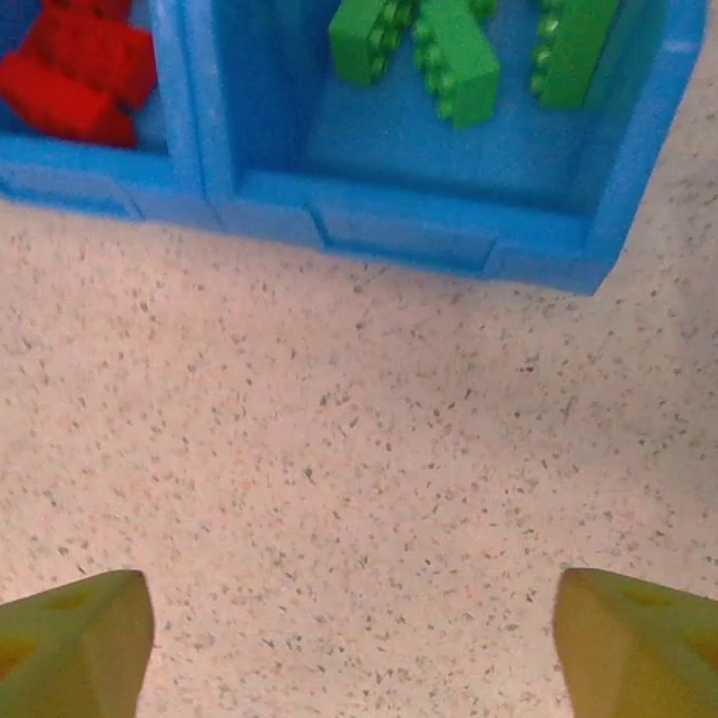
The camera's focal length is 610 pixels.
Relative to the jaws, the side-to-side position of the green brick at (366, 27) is 8 millimeters to the right.
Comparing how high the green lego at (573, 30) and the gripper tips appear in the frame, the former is higher.
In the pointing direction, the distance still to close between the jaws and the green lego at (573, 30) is 211 millimeters.
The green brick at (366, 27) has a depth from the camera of 270 millimeters.
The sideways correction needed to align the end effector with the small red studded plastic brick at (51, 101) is 138 millimeters to the left.
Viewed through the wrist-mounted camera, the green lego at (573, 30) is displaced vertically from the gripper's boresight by 91 millimeters up.
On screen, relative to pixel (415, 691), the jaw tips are higher.
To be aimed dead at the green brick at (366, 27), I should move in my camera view up.
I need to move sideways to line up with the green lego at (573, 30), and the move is 91 millimeters to the right.
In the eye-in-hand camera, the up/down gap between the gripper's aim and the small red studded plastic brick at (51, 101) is 64 millimeters up.
